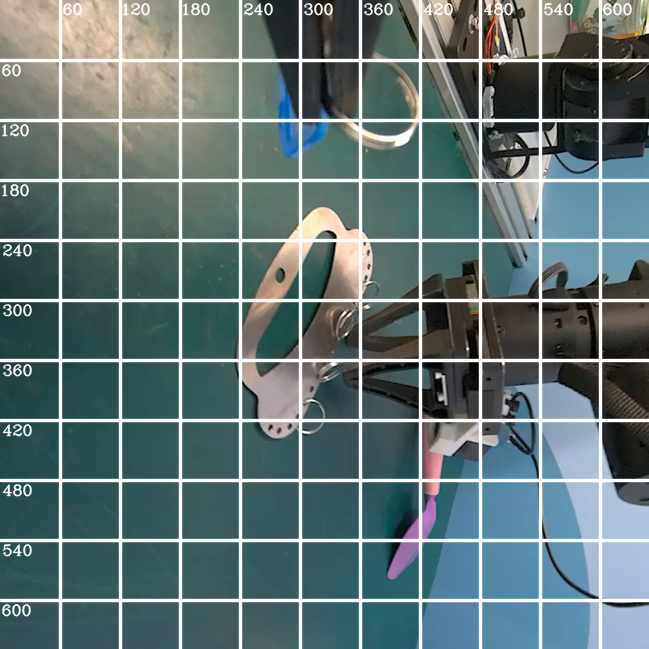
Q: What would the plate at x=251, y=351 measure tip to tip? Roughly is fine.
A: 5 in or so.
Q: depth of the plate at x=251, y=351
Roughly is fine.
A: It's 10 in away.
